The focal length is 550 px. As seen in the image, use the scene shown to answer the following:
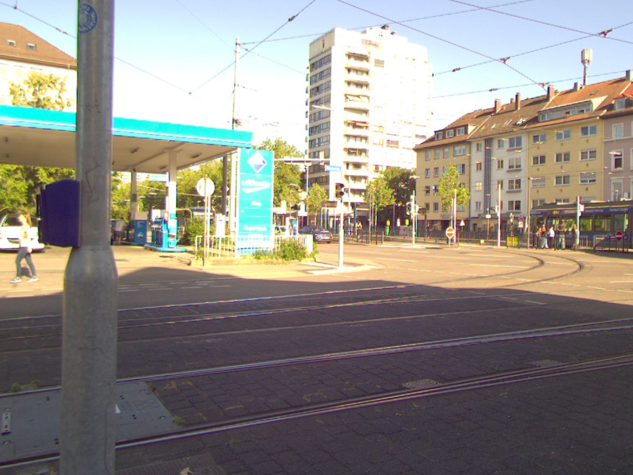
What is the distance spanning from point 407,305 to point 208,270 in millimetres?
8228

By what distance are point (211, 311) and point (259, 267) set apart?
8846 millimetres

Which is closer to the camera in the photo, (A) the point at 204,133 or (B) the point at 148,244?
(A) the point at 204,133

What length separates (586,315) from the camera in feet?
27.2

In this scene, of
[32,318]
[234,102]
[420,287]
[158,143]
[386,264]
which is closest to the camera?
[32,318]

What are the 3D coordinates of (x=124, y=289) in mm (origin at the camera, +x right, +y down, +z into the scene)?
(-3899, 1011, 11260)

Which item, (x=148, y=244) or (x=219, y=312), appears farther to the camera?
(x=148, y=244)

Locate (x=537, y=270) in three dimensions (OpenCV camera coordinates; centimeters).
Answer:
(663, 94, 1633)

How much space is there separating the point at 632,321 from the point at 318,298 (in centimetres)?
492

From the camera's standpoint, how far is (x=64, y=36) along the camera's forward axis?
173 centimetres

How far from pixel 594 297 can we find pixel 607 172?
58.9m

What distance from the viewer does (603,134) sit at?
61966mm

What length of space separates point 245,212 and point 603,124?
56477mm

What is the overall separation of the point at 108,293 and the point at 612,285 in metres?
10.8

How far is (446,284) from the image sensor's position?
12212 millimetres

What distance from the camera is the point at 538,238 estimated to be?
38.1 m

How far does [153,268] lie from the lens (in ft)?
51.8

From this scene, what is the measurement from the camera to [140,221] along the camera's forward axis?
31872 mm

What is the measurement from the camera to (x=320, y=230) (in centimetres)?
4693

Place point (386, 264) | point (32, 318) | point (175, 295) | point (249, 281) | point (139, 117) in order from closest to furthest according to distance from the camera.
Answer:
1. point (32, 318)
2. point (175, 295)
3. point (249, 281)
4. point (386, 264)
5. point (139, 117)

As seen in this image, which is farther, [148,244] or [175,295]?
[148,244]

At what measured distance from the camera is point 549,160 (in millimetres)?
68387

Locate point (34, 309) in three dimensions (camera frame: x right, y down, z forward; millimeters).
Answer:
(-4172, 1026, 8252)
